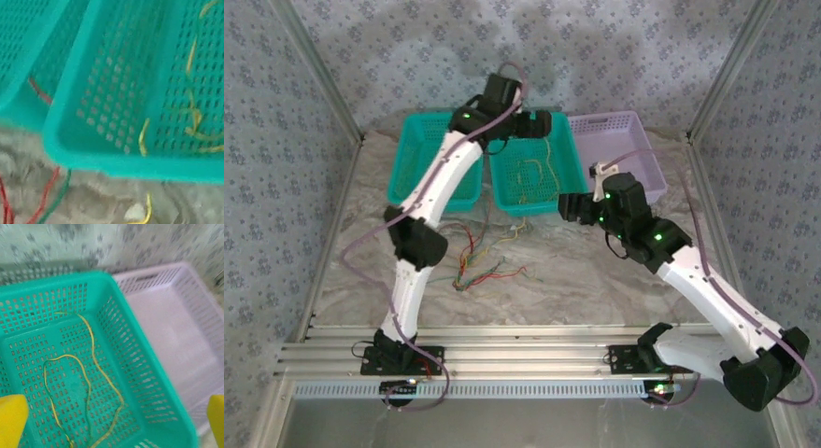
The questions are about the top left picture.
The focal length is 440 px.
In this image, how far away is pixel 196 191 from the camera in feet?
1.27

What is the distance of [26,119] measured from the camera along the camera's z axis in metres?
0.43

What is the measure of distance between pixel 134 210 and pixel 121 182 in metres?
0.03

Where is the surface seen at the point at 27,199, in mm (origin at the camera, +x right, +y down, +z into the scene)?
(-81, 87, 457)

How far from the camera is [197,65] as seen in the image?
454mm

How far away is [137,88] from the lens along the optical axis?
43.9 centimetres

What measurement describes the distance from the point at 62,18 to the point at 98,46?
50 millimetres

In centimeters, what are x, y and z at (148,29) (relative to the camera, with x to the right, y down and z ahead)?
(3.9, -8.7, 46.6)

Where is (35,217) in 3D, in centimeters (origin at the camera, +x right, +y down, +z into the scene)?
(-7.1, 10.2, 44.1)

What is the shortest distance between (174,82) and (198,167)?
0.18 metres

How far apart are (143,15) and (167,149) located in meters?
0.14

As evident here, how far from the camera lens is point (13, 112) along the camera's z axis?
1.319ft

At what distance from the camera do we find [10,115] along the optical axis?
1.329 feet

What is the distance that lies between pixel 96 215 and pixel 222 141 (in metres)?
0.14

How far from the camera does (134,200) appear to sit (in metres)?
0.41

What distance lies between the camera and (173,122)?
1.402ft

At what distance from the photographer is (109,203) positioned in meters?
0.42

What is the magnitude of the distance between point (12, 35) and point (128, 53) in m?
0.22
